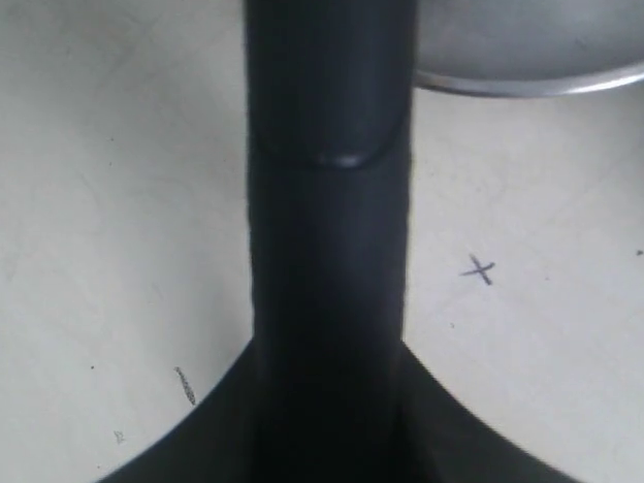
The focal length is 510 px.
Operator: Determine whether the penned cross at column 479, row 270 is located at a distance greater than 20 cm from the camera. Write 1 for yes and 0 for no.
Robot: 0
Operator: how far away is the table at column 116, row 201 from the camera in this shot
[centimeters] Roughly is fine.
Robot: 17
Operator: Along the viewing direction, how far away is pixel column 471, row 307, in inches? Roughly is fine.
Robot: 6
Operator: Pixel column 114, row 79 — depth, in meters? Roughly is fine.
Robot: 0.17
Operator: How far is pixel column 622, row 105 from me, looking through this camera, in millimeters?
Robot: 137
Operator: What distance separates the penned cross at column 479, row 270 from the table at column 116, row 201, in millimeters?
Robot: 120
